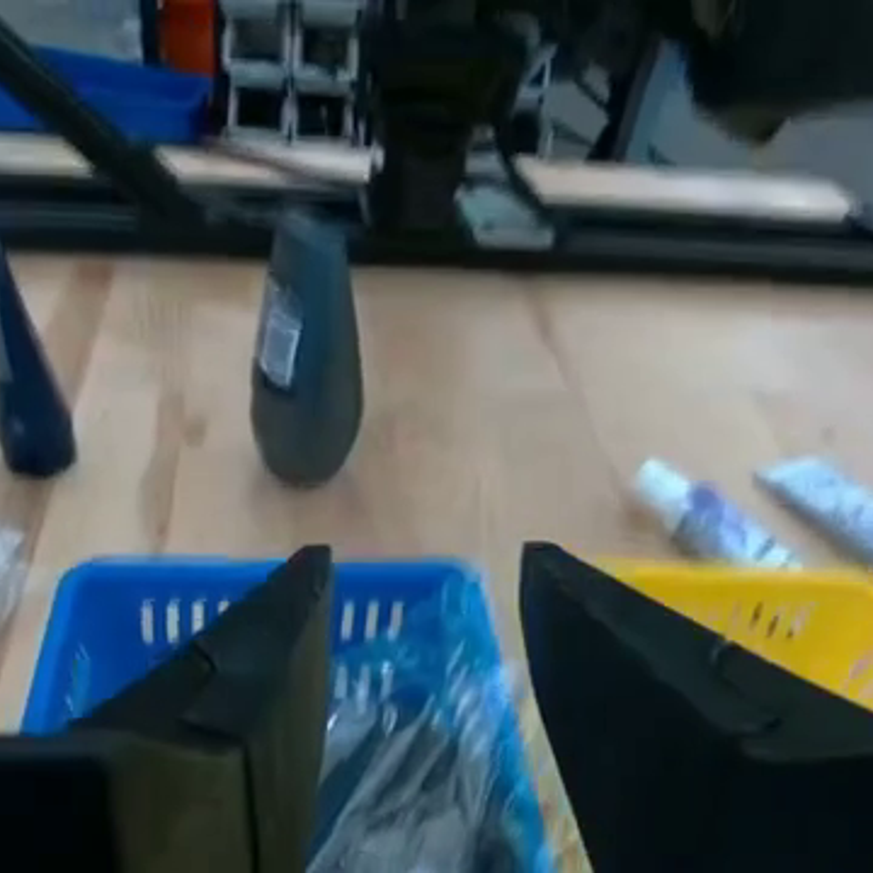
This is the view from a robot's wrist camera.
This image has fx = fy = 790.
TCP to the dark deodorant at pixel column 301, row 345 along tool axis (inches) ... 6.8
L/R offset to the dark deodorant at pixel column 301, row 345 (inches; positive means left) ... 1.1
